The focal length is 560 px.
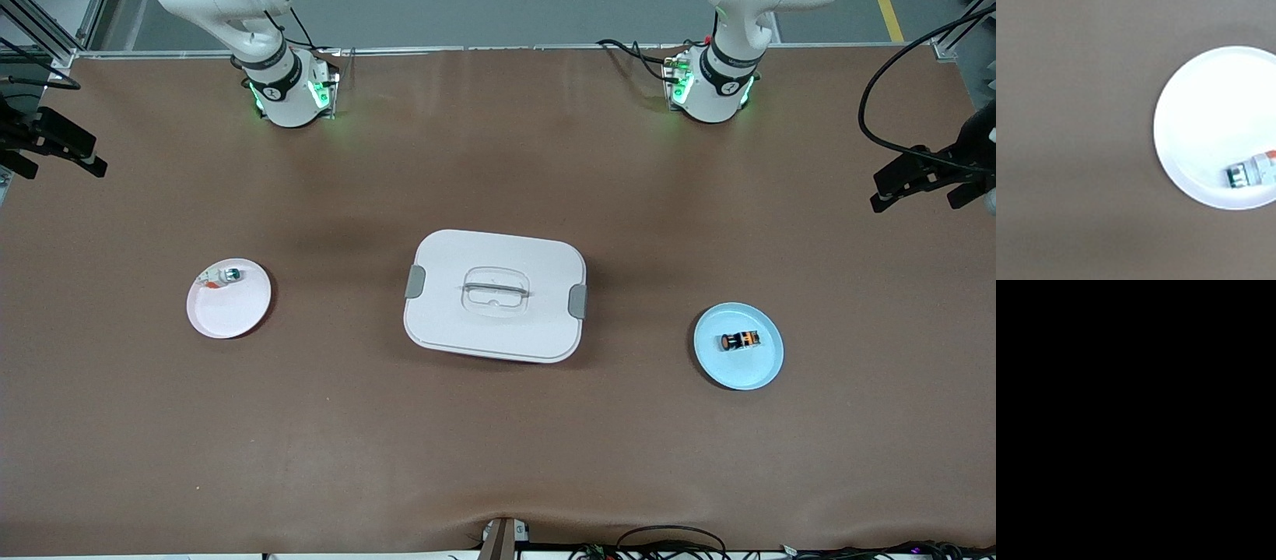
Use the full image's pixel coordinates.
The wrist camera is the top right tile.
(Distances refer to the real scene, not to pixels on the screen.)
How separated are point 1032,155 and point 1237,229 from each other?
25.8 centimetres

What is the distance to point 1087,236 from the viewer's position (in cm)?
67.3

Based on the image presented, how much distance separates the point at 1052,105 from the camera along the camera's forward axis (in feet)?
2.16

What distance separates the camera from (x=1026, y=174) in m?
0.67

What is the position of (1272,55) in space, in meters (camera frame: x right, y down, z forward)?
(0.151, -0.094, 0.606)

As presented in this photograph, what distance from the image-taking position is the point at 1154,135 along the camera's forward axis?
633 mm

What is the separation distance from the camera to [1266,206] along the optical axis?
0.64 m

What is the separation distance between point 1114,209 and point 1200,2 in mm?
260

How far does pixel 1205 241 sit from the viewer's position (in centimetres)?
65.7

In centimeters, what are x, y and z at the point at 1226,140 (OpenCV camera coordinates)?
(10.5, 0.0, 63.6)

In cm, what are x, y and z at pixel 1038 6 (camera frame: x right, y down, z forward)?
(-11.1, -15.4, 64.6)

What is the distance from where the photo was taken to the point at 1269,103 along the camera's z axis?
626 mm

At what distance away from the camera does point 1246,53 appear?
2.014 feet

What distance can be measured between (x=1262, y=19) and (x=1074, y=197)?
301 mm

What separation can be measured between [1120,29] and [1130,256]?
0.27m

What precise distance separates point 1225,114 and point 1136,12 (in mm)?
154

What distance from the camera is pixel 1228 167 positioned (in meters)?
0.64
